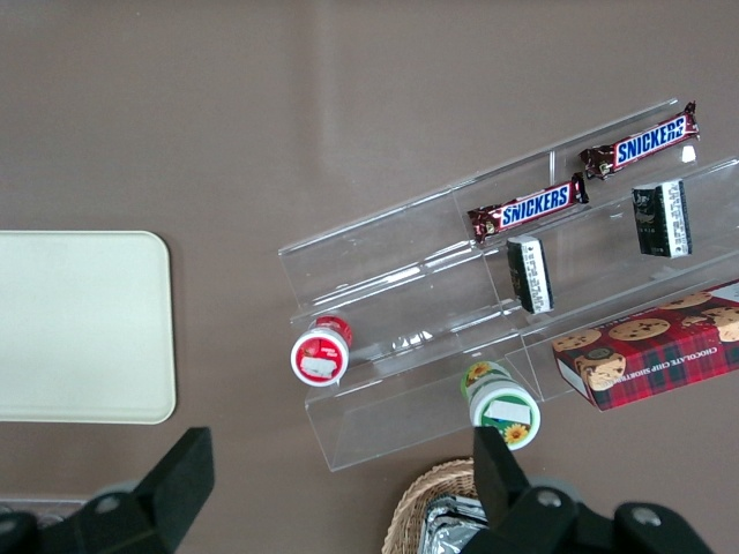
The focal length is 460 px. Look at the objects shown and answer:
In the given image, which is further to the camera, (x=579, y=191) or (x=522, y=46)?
(x=522, y=46)

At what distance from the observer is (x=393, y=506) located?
2.041ft

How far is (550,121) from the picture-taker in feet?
1.816

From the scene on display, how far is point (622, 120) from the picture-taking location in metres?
0.549

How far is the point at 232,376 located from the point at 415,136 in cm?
38.8

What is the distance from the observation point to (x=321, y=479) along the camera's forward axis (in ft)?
2.035

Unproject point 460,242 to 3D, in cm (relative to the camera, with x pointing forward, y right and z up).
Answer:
(57.4, 10.4, 3.8)

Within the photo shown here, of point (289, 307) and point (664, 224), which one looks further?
point (289, 307)

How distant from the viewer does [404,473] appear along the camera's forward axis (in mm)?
616

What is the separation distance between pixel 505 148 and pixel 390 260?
0.195 metres

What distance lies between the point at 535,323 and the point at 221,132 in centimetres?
44.3

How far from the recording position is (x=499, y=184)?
0.561 metres

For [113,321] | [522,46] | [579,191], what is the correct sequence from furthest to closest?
[113,321]
[522,46]
[579,191]

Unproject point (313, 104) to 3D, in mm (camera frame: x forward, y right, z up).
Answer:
(562, -77, 208)

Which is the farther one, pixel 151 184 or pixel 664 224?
pixel 151 184

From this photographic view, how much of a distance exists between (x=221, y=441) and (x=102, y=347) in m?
0.200

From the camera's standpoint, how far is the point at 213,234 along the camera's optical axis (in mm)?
585

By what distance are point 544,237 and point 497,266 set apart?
67 millimetres

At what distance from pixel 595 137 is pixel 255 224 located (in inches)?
16.84

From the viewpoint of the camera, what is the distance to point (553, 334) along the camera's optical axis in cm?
54.0

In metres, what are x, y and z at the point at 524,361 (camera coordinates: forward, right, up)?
(0.449, 0.145, -0.087)

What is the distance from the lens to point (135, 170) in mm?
581

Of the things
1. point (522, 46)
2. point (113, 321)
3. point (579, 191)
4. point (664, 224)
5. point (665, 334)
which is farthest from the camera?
point (113, 321)
